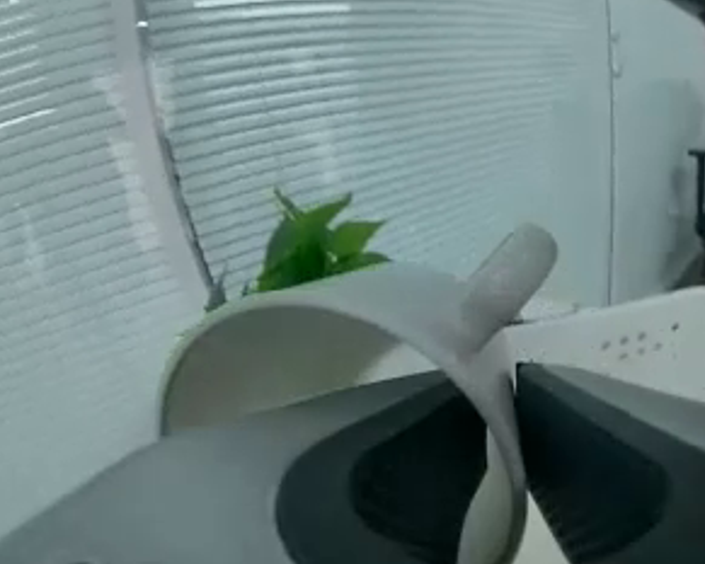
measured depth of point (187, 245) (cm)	58.1
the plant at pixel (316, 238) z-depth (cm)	44.7
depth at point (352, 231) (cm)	44.0
